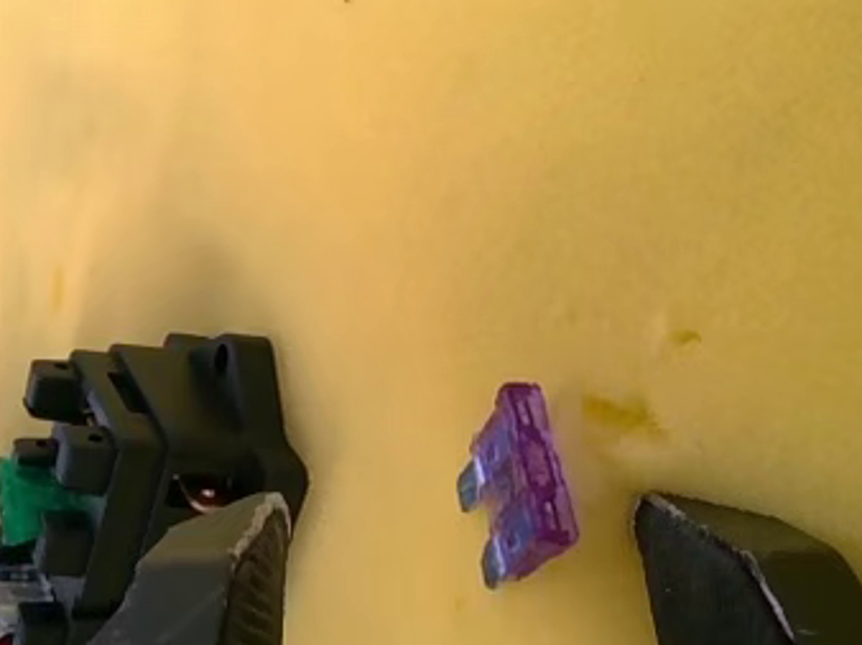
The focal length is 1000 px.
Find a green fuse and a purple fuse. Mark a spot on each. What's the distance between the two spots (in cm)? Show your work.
Green fuse: at (26, 488), depth ≈ 16.5 cm
Purple fuse: at (513, 472), depth ≈ 10.7 cm
Offset in the image plane ≈ 7.2 cm
Depth offset = 16.5 − 10.7 = 5.8 cm
Distance = √(offset in the image plane² + depth offset²) = √(7.2² + 5.8²) = 9.2 cm
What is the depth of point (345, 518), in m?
0.146
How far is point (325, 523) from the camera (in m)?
0.151
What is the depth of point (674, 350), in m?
0.098
